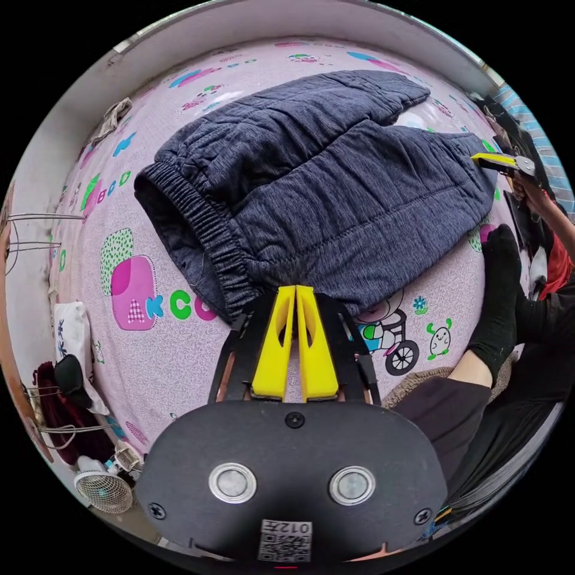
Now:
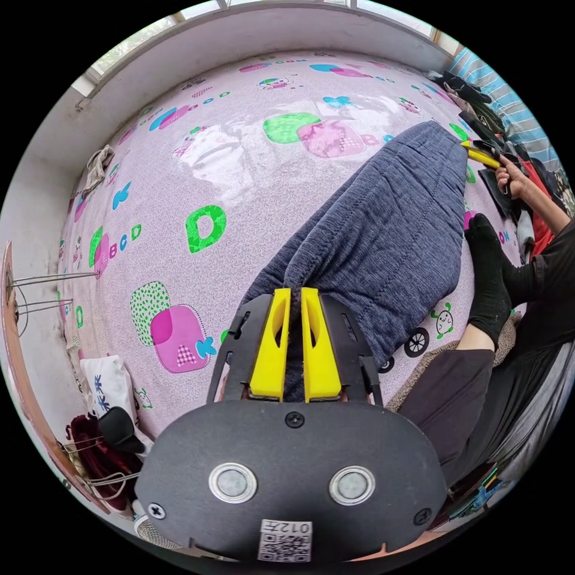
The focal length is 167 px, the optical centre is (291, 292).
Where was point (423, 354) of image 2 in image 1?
[406, 375]
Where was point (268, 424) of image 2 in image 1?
on the gripper
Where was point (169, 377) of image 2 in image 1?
[119, 332]
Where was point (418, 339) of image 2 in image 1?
[405, 354]
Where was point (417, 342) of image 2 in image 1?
[402, 358]
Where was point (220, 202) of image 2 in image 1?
hidden
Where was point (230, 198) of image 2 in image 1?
hidden
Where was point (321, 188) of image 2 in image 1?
hidden
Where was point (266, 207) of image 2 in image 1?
hidden
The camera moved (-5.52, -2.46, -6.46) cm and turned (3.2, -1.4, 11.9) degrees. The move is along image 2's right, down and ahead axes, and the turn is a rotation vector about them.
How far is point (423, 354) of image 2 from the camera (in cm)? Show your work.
Match in image 1: (406, 375)
Lens distortion: too large to triangulate
Estimated depth ≈ 28.1 cm
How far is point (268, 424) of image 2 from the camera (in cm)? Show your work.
Match in image 1: it moves with the camera, so can't triangulate
Estimated depth ≈ 4.5 cm
